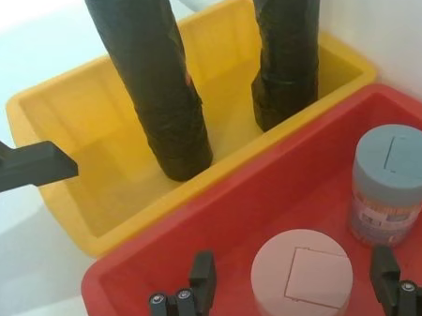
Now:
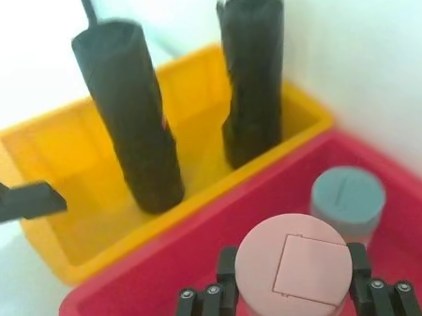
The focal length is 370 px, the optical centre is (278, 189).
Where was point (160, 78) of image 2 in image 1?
[182, 31]
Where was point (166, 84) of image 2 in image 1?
[189, 39]
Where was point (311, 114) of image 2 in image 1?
[352, 67]
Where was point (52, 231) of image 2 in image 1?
[71, 199]
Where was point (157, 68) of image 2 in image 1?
[178, 20]
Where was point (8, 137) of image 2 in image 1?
[27, 100]
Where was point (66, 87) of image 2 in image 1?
[86, 49]
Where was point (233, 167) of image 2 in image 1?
[264, 129]
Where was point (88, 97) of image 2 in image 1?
[106, 54]
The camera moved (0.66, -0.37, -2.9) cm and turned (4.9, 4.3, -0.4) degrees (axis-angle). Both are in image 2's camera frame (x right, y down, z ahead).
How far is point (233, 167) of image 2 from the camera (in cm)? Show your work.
In image 1: (264, 129)
Lens distortion: small
Without the rotation = (264, 129) rotated by (-4.9, -4.3, 0.4) degrees = (237, 161)
Disparity in y = 161 - 167 = -6 px, too small to triangulate
Depth by eye ~ 36.8 cm
